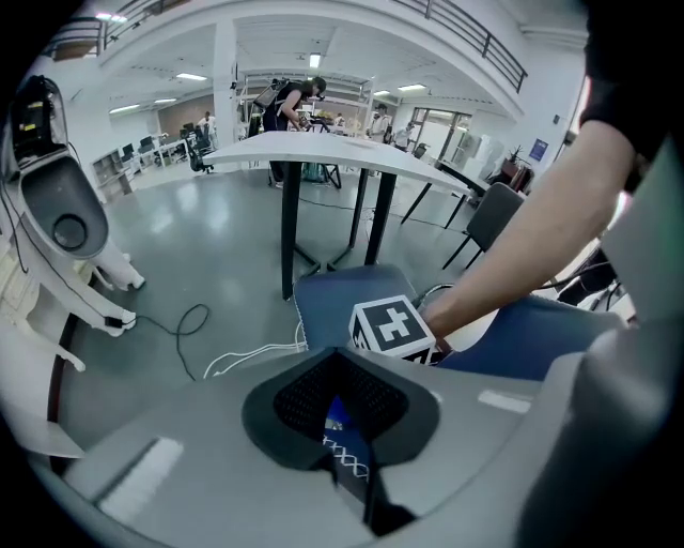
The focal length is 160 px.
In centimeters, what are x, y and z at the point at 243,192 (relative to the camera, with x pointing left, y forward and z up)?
(120.9, 174.4, 101.2)

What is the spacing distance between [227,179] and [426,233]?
293.3 centimetres

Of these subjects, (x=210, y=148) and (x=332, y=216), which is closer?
(x=332, y=216)

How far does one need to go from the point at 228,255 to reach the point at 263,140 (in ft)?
3.063

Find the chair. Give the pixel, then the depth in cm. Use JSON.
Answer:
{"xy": [332, 301], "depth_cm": 45.9}

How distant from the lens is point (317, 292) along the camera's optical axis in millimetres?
470

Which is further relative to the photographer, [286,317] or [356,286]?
[286,317]

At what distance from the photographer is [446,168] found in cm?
104.2

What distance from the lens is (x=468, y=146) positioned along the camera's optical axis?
2671 millimetres

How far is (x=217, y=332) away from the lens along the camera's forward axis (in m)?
0.716

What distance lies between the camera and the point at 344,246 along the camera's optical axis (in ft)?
4.200

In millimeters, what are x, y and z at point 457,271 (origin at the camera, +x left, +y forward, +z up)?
(-1126, 1328, 8)

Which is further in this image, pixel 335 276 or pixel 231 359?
pixel 231 359

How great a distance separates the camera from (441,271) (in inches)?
50.56

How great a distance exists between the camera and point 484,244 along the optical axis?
83.5cm

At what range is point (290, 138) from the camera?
0.463 meters

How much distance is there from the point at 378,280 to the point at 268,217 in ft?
4.349

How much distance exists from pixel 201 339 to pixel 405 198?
2781 millimetres
